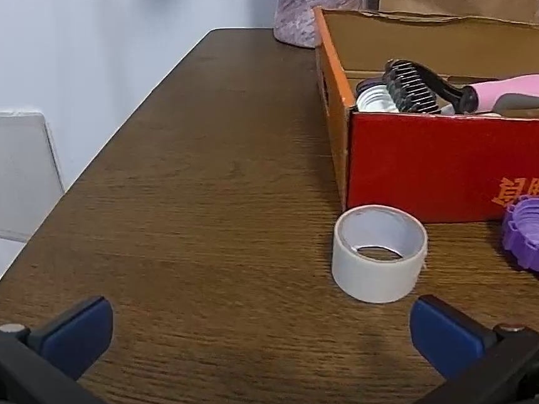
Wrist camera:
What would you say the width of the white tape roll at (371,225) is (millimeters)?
43
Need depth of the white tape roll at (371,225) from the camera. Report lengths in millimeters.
235
